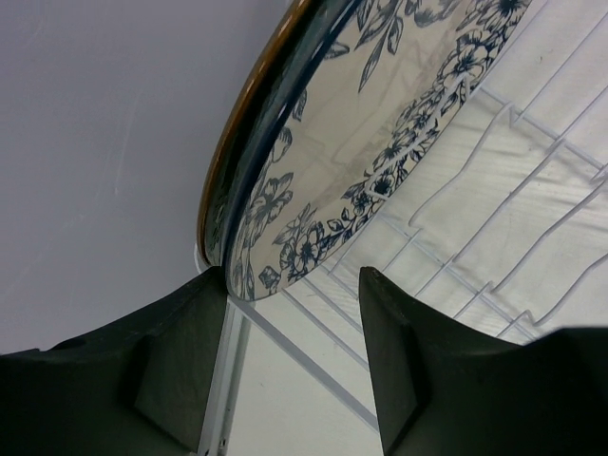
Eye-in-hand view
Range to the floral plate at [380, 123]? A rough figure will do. 0.19 m.
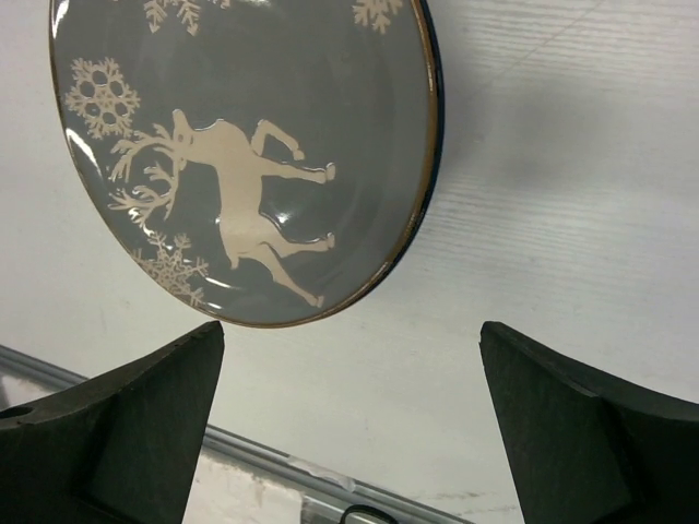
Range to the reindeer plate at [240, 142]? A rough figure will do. 0.22 m.
